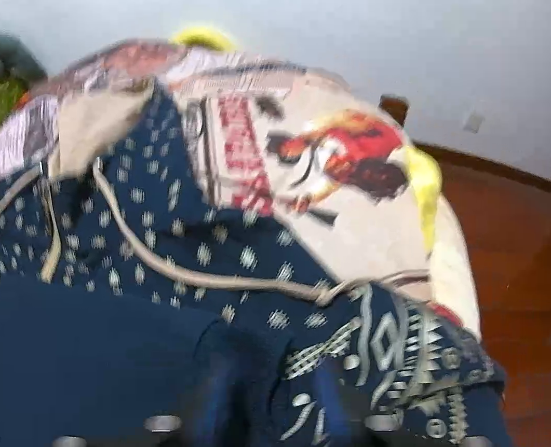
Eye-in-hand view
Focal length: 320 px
distance from camera to the point at [199, 83]?
Answer:
Estimated at 49.5 cm.
Say which is nearer to the lens: the point at [42, 263] or the point at [473, 132].
Answer:
It's the point at [42, 263].
Give me the depth of the point at [149, 222].
Answer:
The point at [149, 222] sits about 22.9 cm away.
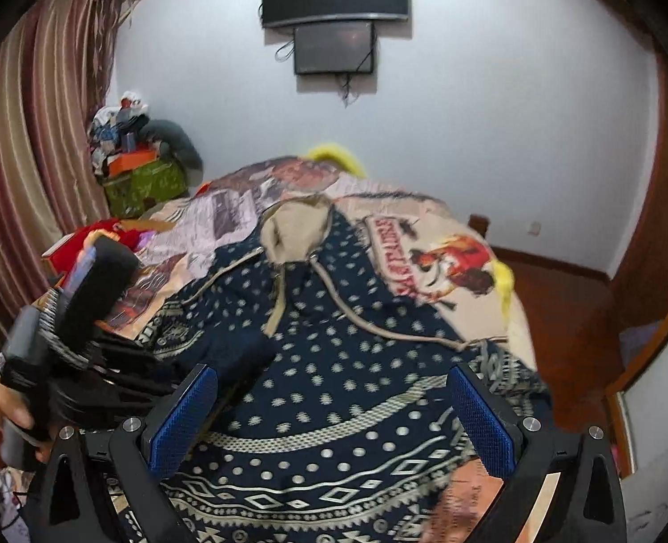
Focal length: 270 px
distance from camera to the point at [441, 198]?
Answer:
Estimated at 141.7 cm.
Say which is nearer to the lens: the point at [490, 171] or the point at [102, 283].
Answer:
It's the point at [102, 283].
Give me the depth of the point at [490, 452].
Answer:
The point at [490, 452] sits about 6.6 cm away.
